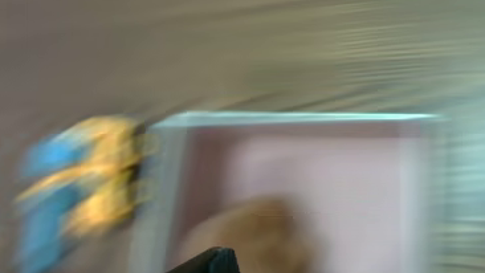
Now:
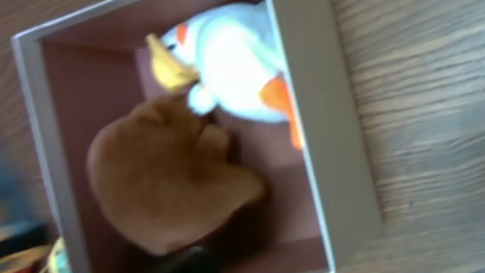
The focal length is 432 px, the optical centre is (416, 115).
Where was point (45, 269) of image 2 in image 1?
out of view
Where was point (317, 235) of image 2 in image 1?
out of view
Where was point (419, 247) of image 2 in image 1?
out of view
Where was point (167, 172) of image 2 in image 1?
out of view
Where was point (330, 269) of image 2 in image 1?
out of view
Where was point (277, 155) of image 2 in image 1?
out of view
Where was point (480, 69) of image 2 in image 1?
out of view
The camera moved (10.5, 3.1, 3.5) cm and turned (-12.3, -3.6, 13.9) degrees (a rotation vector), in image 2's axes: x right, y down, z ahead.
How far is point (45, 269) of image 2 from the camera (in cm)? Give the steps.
Same point in image 1: out of view, so can't triangulate
Depth ≈ 40.3 cm
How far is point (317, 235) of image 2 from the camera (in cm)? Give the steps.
Same point in image 1: out of view, so can't triangulate
Depth ≈ 33.4 cm
